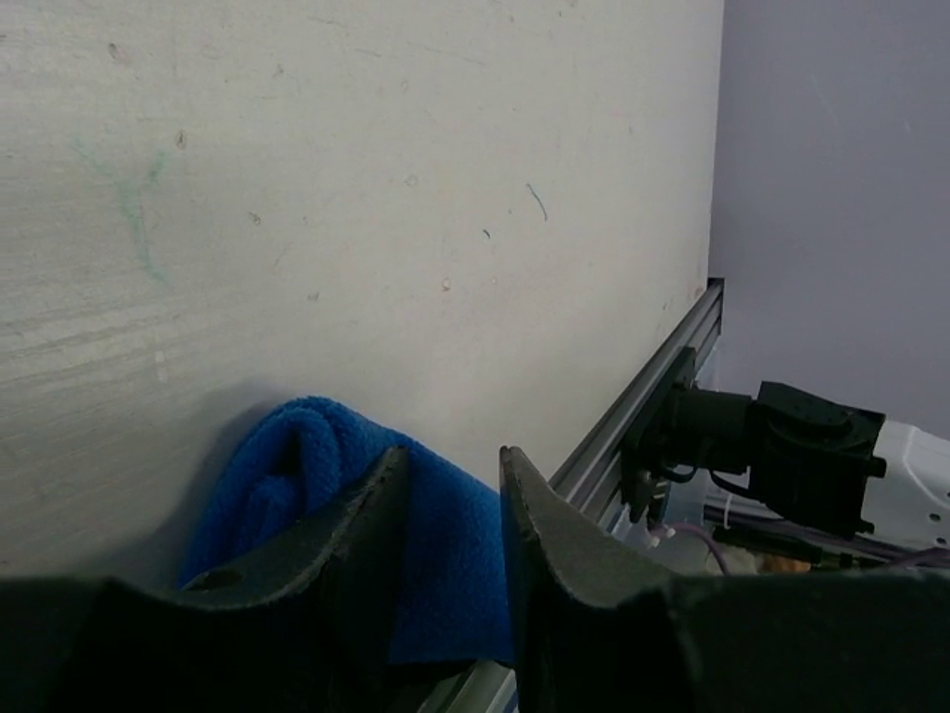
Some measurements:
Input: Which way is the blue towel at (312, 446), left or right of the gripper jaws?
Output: left
